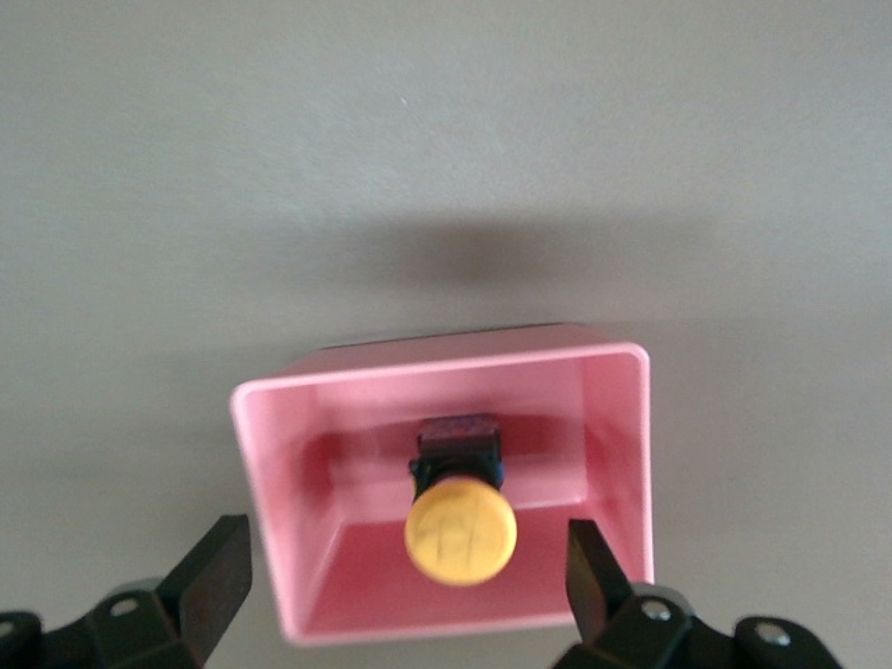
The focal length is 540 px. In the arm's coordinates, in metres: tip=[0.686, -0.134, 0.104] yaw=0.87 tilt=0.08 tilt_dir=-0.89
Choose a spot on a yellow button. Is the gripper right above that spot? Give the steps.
Yellow button: pixel (463, 523)
Going straight down, the gripper lands at: (423, 457)
Error right in the image: about 0.016 m
Error up in the image: about -0.009 m
Image right, in the arm's axes = (cos(yaw), sin(yaw)) = (cos(0.87), sin(0.87)) = (0.645, 0.764)
Image up, in the arm's axes = (-sin(yaw), cos(yaw)) = (-0.764, 0.645)
Move = error right * image right + error up * image up = 0.016 * (0.645, 0.764) + (-0.009) * (-0.764, 0.645) = (0.017, 0.006) m
Goal = tip + move = (0.686, -0.134) + (0.017, 0.006) = (0.703, -0.128) m
Length of the move = sqrt(0.017^2 + 0.006^2) = 0.018 m
Lined up (within 0.02 m)? 0.018 < 0.02, so yes
